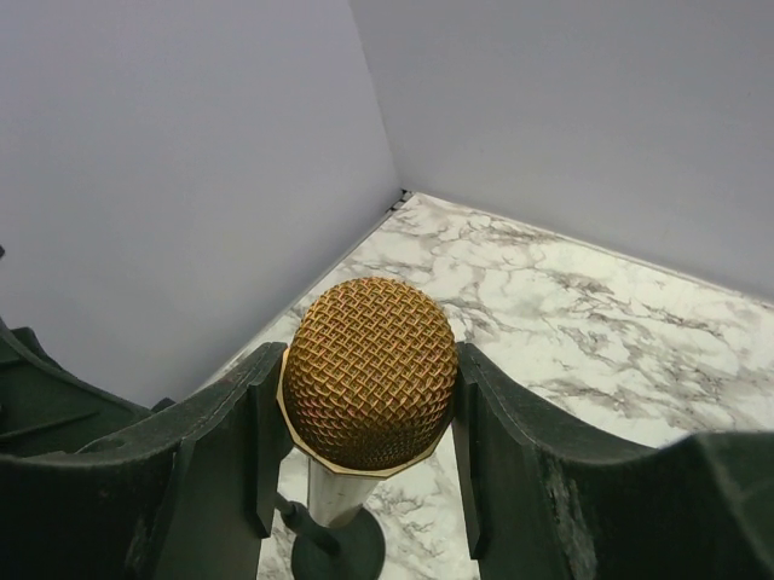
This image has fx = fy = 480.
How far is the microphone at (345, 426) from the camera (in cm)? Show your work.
Physical span: about 3.8 cm
Endpoints: (287, 426), (443, 428)
Span in pixels = sqrt((443 - 287)^2 + (428 - 426)^2) = 156 px
Distance from the camera = focal length * physical span / span in pixels = 480 * 3.8 / 156 = 11.7 cm
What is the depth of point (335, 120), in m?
0.825
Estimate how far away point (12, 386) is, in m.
0.252
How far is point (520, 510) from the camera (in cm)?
7.3
